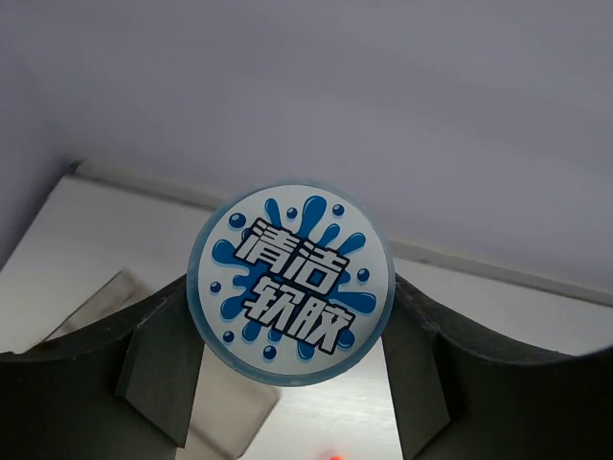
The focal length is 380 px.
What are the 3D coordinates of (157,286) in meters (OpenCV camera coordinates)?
(-0.199, 0.066, 0.491)

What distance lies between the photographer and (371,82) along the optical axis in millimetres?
396

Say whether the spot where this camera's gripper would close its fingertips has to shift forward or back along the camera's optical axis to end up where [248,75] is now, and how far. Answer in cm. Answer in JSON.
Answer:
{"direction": "forward", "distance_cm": 25.7}

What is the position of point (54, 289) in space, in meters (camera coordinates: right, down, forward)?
(-0.315, 0.067, 0.457)

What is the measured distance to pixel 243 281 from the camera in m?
0.109

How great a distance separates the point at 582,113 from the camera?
39.4cm

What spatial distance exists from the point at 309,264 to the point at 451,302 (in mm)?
535

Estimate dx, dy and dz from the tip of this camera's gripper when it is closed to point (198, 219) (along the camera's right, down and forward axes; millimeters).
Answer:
(-159, -39, 409)

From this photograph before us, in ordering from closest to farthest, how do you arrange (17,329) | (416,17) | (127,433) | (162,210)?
(127,433), (416,17), (17,329), (162,210)

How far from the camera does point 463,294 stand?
0.601 metres

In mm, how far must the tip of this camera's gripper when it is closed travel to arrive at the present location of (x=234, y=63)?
327

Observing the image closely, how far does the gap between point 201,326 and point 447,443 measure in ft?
0.226

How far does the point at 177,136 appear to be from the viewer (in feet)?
1.617

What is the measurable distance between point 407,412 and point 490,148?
1.388ft

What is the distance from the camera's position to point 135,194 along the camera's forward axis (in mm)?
562

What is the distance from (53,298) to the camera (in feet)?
1.482

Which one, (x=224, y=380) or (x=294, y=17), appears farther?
(x=224, y=380)

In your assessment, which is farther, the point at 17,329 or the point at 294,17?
the point at 17,329

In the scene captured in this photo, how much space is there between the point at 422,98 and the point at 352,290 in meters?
0.353

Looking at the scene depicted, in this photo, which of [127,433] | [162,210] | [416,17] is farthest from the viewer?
[162,210]

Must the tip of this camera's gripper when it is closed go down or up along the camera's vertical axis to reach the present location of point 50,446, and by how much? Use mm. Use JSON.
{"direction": "down", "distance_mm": 19}

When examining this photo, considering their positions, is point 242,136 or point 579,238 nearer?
point 242,136

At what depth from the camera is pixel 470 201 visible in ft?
1.726

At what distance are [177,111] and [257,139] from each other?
10.2 cm

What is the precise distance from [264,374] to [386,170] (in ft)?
1.401

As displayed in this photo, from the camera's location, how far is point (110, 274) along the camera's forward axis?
1.589 feet

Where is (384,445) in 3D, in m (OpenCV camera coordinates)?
(0.092, 0.256, 0.454)
